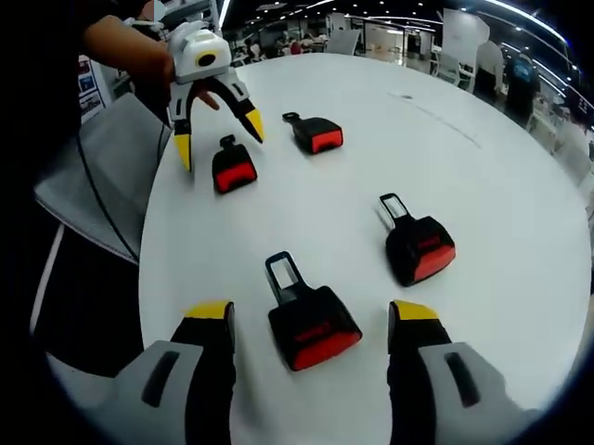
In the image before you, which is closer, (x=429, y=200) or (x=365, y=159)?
(x=429, y=200)

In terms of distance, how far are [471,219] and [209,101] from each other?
42.9 centimetres

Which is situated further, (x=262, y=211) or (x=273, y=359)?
(x=262, y=211)

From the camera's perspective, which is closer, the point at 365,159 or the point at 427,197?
the point at 427,197

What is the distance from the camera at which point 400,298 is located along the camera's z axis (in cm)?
13.3

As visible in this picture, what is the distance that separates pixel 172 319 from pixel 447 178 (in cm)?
35.9

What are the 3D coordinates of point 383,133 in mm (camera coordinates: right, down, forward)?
(133, -141, 284)

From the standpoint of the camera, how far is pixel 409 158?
0.239 m

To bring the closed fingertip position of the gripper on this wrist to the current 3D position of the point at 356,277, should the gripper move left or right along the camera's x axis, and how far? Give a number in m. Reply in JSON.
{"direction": "right", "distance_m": 0.039}

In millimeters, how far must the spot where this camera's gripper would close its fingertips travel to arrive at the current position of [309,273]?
36

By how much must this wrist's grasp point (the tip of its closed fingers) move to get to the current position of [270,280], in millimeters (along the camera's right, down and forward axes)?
(-31, -10, 30)

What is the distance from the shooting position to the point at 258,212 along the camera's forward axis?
203mm

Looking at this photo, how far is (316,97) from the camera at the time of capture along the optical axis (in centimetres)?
41.6

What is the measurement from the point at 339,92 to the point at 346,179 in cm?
36.7

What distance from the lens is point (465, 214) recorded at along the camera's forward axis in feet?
0.562

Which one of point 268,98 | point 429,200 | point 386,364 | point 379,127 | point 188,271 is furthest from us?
point 268,98

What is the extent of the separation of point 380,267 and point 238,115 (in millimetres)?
254

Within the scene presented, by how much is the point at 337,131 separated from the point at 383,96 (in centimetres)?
31.2

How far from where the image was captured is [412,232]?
0.140 metres

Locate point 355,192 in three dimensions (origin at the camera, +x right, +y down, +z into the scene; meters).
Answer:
(0.057, -0.028, 0.207)

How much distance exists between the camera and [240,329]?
131 millimetres

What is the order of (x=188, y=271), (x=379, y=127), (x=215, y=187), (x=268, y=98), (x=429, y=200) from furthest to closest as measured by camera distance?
(x=268, y=98), (x=379, y=127), (x=215, y=187), (x=429, y=200), (x=188, y=271)

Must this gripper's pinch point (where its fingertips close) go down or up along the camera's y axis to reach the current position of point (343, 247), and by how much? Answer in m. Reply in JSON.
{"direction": "up", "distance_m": 0.036}

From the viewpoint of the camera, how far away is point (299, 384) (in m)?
0.102

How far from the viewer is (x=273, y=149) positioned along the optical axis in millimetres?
277

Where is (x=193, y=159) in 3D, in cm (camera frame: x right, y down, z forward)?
(-19.5, -10.3, 29.7)

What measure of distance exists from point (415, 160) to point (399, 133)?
78 millimetres
